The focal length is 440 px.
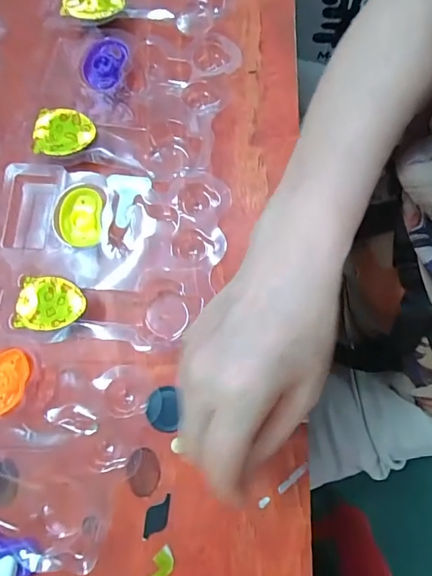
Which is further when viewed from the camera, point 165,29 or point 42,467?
point 165,29

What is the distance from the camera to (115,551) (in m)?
0.31

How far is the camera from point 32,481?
12.52 inches

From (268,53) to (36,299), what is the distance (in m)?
0.28

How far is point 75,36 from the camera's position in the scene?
1.276 ft

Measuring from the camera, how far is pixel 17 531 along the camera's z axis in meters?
0.31

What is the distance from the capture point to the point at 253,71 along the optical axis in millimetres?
373

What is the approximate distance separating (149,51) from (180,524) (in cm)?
37.0

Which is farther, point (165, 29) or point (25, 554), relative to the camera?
point (165, 29)

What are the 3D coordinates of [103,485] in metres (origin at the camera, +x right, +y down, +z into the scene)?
(-0.078, 0.139, 0.316)

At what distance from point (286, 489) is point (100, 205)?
0.827ft

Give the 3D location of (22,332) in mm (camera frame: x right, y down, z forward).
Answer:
(-141, 33, 331)

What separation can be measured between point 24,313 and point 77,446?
0.10 m

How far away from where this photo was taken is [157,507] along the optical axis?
311mm

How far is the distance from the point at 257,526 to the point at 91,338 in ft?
0.58

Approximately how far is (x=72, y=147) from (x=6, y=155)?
2.10 inches

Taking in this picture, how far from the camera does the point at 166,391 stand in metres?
0.32

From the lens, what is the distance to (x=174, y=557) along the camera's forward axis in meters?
0.30

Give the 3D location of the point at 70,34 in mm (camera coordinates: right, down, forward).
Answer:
(-127, -223, 389)

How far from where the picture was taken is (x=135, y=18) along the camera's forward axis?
0.37 m

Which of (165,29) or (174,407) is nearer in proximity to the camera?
(174,407)
